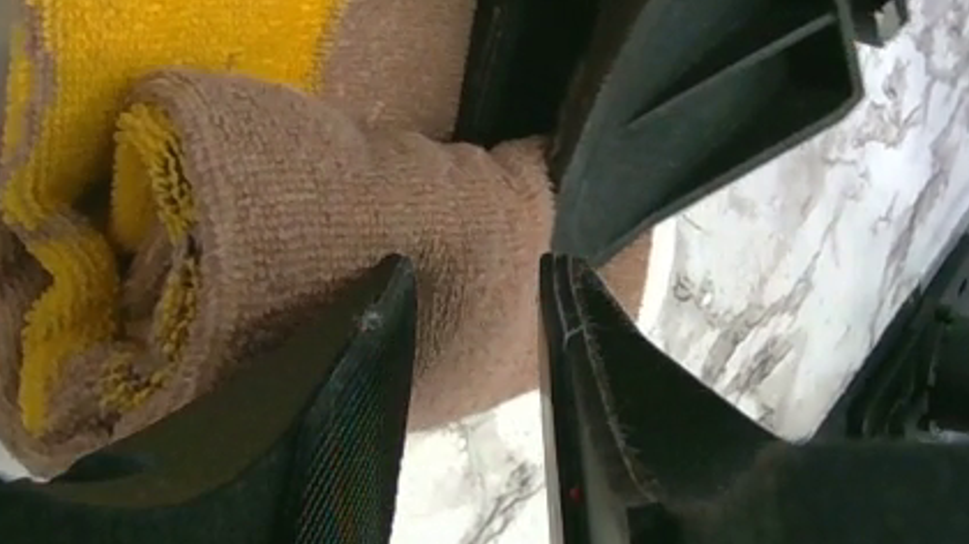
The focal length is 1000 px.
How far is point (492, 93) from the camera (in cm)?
20.5
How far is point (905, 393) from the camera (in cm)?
50.3
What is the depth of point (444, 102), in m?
0.205
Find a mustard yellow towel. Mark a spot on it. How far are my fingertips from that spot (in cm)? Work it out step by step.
Where the fingertips would meet: at (474, 275), depth ≈ 14.9 cm
Mustard yellow towel: at (224, 160), depth ≈ 13.3 cm
Forward = object depth − fingertip depth = 13.3 − 14.9 = -1.6 cm
Right of the fingertips ≈ -3.2 cm
Down from the fingertips ≈ -1.7 cm
Straight-line distance = √(forward² + right² + down²) = √((-1.6)² + (-3.2)² + (-1.7)²) = 4.0 cm
